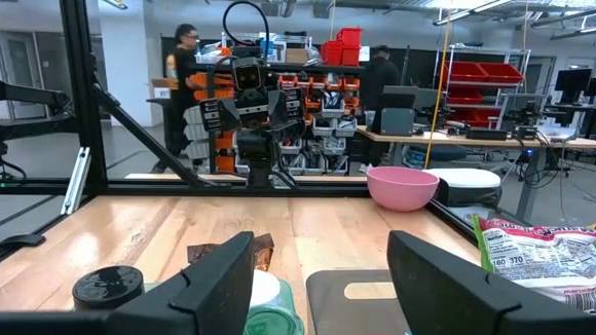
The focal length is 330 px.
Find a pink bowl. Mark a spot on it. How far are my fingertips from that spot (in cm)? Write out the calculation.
Where the fingertips would meet: at (320, 243), depth ≈ 10.9 cm
Pink bowl: at (402, 185), depth ≈ 65.3 cm
Ahead = object depth - fingertip depth = 65.3 - 10.9 = 54.4 cm
Right of the fingertips ≈ 21.3 cm
Down from the fingertips ≈ -2.0 cm
Total distance = √(ahead² + right² + down²) = √(54.4² + 21.3² + (-2.0)²) = 58.5 cm
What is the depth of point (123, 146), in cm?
458.7
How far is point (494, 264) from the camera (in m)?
0.335
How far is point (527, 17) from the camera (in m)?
4.879
